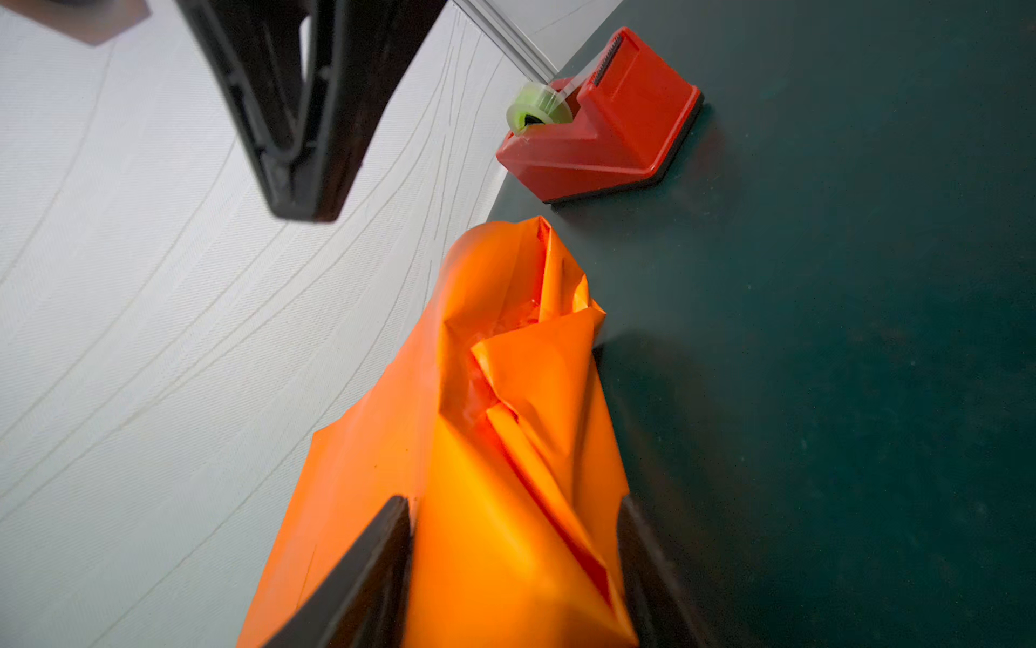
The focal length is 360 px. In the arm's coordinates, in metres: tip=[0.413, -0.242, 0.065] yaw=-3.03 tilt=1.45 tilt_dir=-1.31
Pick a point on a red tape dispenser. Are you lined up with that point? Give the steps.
Red tape dispenser: pixel (606, 129)
Spot straight below the gripper: (513, 521)
Gap right in the image ≈ 0.072 m
Gap up in the image ≈ 0.184 m
Image right, in the arm's axes = (cos(yaw), sin(yaw)) = (cos(-3.03), sin(-3.03)) = (-0.994, -0.111)
Image up, in the arm's axes = (-sin(yaw), cos(yaw)) = (0.111, -0.994)
Move = gap right × image right + gap up × image up = 0.072 × (-0.994, -0.111) + 0.184 × (0.111, -0.994) = (-0.051, -0.191) m
Goal = tip + move = (0.413, -0.242) + (-0.051, -0.191) = (0.362, -0.433) m
Distance to move = √((-0.051)² + (-0.191)²) = 0.198 m
Lined up (within 0.02 m)? 0.198 ≥ 0.02, so no
